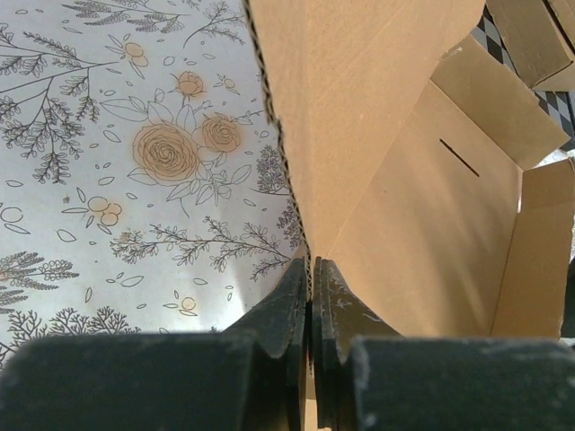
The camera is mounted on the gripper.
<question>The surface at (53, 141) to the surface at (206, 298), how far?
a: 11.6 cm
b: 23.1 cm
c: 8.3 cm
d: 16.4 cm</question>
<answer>a</answer>
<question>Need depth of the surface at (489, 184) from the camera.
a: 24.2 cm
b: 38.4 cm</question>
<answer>b</answer>
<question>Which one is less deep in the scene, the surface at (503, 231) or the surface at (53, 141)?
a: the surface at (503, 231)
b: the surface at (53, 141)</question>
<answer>b</answer>
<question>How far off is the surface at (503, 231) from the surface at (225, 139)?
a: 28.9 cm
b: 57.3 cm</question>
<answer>a</answer>
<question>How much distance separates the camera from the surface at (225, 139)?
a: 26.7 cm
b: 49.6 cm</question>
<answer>a</answer>
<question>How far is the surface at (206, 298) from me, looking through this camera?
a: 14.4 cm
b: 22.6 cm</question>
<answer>b</answer>
